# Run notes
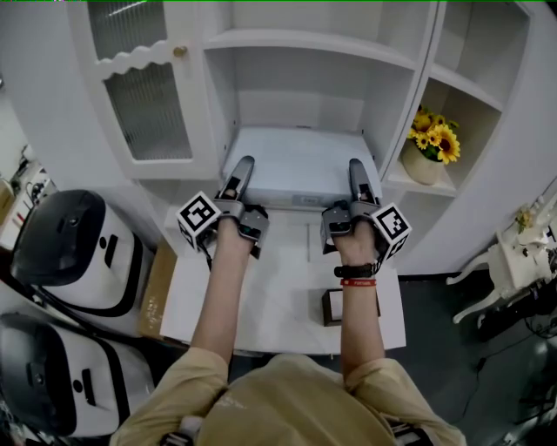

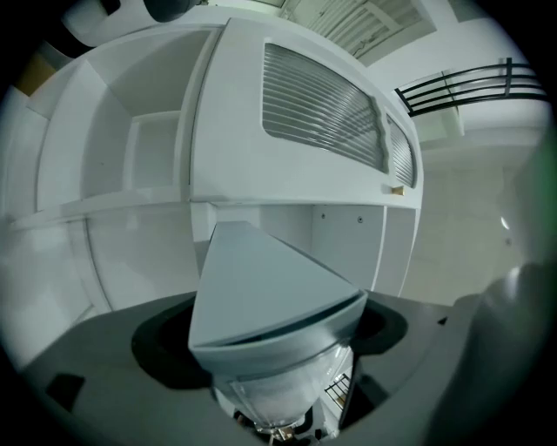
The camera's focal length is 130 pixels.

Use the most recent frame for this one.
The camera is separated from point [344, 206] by 33.2 centimetres.
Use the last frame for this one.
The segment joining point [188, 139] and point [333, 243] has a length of 40.1 centimetres.
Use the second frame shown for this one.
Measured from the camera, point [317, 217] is 44.1 centimetres away.
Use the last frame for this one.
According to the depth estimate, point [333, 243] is 37.8 centimetres from the camera.
